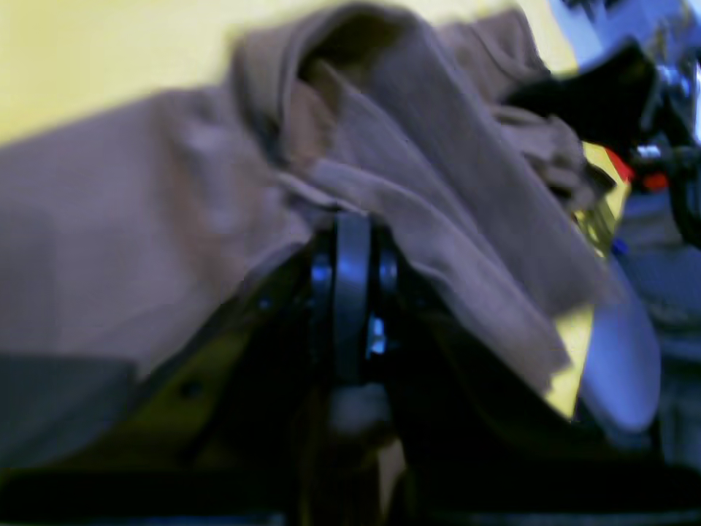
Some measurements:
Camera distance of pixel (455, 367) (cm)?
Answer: ~7 cm
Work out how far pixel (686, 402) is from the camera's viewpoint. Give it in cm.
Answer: ~113 cm
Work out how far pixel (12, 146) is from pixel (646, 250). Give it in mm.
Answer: ~1301 mm
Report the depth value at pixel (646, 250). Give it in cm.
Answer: ~106 cm
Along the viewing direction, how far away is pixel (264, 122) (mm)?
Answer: ~137 mm
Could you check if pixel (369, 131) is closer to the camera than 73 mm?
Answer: no
